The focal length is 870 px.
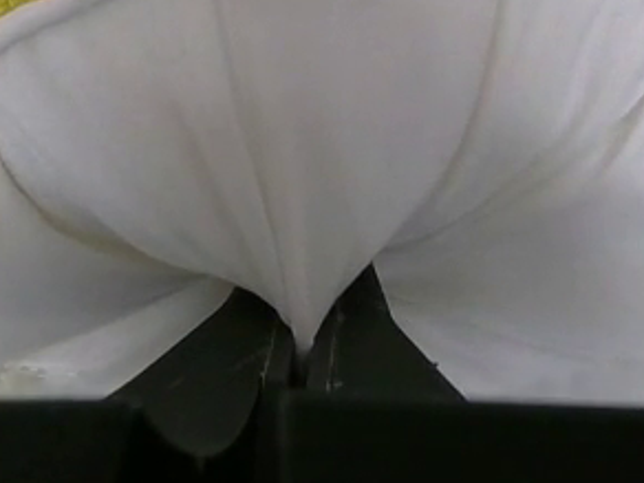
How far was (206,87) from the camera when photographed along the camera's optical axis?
0.110 meters

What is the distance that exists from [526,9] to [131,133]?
59 mm

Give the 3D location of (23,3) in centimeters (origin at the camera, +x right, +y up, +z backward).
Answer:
(-3.6, 2.9, -10.4)

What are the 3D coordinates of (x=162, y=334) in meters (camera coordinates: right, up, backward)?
(-0.024, -0.014, -0.133)

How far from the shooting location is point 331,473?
0.111 ft

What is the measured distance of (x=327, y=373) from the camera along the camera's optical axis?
9.0 centimetres

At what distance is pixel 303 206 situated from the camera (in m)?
0.118

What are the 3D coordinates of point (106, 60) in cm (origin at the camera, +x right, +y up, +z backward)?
(-2.7, 2.3, -10.8)

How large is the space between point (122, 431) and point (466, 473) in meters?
0.016

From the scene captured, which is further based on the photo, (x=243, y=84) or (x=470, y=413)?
(x=243, y=84)

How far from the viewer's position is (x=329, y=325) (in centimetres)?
10.5

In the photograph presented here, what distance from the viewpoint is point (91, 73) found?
4.26 inches

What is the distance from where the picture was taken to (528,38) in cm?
12.6

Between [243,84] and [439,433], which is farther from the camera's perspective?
[243,84]

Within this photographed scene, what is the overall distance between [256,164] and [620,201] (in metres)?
0.067

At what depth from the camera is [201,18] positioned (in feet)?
0.355

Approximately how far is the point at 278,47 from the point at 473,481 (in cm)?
8.7

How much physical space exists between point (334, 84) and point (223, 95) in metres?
0.015

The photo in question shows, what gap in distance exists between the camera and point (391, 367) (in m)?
0.092

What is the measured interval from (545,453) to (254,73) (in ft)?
0.280
